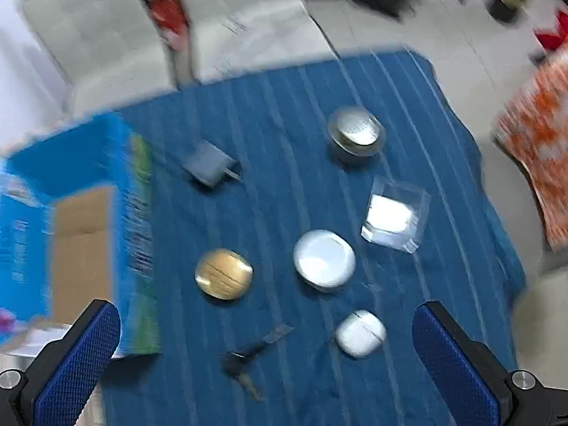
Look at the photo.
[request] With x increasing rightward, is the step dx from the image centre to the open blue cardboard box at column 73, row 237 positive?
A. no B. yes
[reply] A
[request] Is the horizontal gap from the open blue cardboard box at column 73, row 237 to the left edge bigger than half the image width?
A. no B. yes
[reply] A
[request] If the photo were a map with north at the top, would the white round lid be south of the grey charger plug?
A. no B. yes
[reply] B
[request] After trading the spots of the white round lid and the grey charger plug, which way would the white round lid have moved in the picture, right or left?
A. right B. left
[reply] B
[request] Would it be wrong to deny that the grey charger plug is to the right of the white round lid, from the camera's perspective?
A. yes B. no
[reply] B
